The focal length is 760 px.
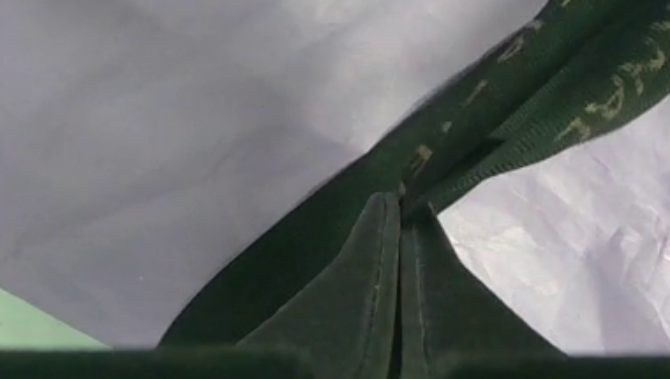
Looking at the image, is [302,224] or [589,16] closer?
[589,16]

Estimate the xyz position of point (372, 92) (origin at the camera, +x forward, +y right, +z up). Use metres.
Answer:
(0.180, 0.009, 0.023)

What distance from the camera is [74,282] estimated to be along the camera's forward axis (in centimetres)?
20.4

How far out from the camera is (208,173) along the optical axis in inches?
7.47

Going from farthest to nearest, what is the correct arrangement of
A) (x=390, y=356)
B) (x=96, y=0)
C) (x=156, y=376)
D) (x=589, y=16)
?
1. (x=96, y=0)
2. (x=589, y=16)
3. (x=390, y=356)
4. (x=156, y=376)

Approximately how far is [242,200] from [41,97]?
52 mm

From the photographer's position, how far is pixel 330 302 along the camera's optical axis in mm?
95

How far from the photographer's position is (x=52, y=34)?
0.175 m

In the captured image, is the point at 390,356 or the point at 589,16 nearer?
the point at 390,356

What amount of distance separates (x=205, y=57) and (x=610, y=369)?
0.512 feet

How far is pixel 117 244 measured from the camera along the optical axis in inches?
7.79

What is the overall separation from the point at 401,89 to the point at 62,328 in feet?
0.502

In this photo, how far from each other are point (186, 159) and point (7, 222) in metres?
0.048

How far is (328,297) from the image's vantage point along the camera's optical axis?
0.097 metres

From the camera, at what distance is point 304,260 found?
0.191 m

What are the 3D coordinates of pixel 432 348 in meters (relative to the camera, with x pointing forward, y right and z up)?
(0.079, 0.010, -0.016)

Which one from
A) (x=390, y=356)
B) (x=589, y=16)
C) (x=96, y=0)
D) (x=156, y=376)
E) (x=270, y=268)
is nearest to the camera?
(x=156, y=376)

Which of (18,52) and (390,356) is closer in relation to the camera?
(390,356)

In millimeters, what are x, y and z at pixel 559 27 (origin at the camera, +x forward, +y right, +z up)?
(141, 43, 31)

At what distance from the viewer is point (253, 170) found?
0.189 metres

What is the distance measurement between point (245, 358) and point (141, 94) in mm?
155

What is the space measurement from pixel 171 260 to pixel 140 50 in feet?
0.179

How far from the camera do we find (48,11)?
173 mm
